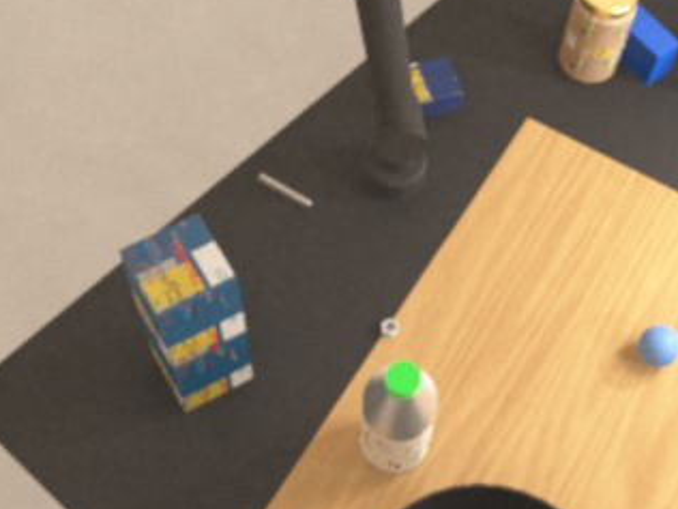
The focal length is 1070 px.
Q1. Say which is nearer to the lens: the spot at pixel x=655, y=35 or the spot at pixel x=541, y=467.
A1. the spot at pixel x=541, y=467

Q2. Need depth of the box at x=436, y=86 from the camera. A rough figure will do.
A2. approx. 1.2 m

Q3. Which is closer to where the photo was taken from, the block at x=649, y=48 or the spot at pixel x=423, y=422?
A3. the spot at pixel x=423, y=422

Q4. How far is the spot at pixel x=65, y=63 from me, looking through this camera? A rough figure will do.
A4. approx. 2.1 m

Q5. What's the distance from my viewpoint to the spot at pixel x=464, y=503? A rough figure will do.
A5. approx. 1.0 m

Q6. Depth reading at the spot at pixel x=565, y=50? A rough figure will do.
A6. approx. 1.2 m

